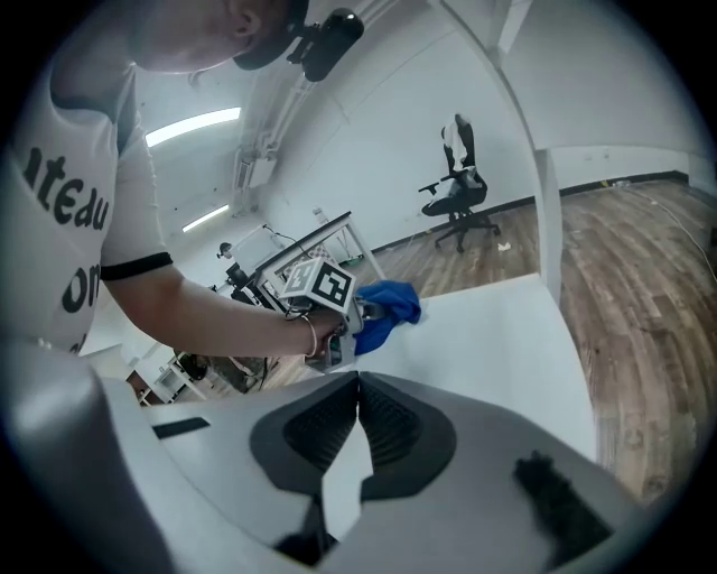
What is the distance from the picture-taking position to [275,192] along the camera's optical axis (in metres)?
3.819

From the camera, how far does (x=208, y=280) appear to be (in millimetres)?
3741

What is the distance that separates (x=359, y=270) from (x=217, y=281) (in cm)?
414.5

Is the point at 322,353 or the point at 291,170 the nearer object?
the point at 322,353

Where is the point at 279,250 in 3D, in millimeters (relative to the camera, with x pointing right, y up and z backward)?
(-578, 264, -1125)

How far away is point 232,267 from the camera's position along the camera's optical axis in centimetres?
139.4

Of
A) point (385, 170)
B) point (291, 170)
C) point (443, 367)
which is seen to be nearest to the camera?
point (443, 367)

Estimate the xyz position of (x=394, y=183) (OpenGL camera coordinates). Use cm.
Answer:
(49.5, 150.2, -218.7)

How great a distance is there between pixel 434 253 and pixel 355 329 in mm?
1672

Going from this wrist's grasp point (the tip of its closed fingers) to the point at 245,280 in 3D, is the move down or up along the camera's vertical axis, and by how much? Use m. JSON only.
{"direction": "up", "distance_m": 0.118}

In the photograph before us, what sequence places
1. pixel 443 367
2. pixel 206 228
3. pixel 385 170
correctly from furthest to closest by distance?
1. pixel 206 228
2. pixel 385 170
3. pixel 443 367

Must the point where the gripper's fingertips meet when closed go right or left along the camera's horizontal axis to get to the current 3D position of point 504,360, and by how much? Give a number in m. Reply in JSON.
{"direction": "right", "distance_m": 0.183}

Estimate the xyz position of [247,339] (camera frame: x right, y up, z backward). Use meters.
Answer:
(-0.142, -0.065, -0.184)

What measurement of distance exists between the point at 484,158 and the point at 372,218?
6.125 feet

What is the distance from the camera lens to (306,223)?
3.904 m

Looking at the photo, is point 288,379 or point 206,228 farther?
point 206,228

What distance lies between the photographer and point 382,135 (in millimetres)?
1814

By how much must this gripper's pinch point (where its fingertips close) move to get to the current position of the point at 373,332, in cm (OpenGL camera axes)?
(3.2, -3.3, -21.1)

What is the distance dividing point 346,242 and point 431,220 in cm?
180.4

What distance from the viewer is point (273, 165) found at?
300.6 cm

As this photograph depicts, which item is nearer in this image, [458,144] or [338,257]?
[458,144]

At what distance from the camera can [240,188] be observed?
3.110 metres

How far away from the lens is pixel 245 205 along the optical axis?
13.950ft

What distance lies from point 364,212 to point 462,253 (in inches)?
77.21

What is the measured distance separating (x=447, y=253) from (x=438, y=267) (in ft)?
0.805

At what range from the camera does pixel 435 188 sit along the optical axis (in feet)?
5.266

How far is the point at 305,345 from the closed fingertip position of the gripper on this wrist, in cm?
14.5
